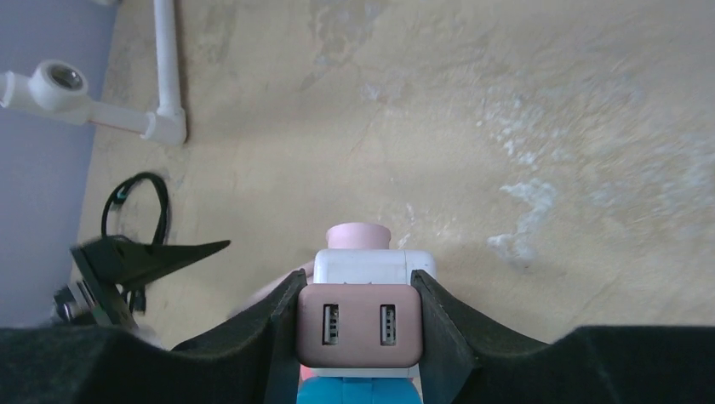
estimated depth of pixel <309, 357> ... 10.9 cm
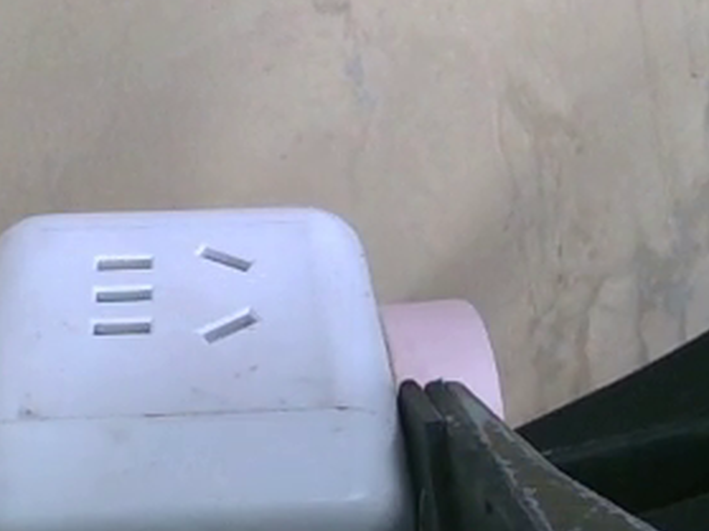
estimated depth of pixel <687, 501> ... 18.8 cm
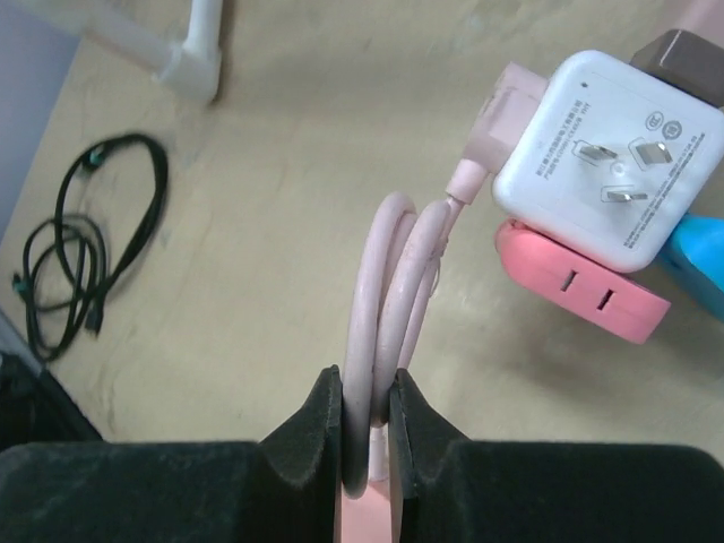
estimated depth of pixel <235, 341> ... 35.6 cm
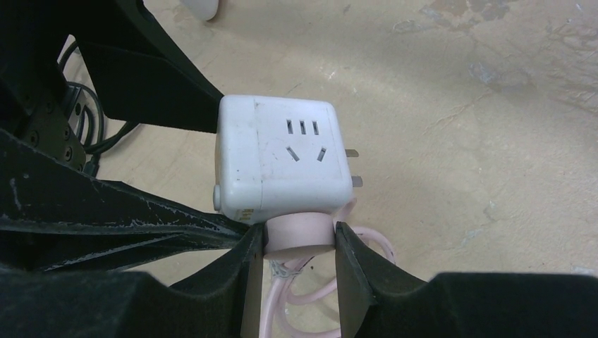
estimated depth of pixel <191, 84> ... 14.0 cm
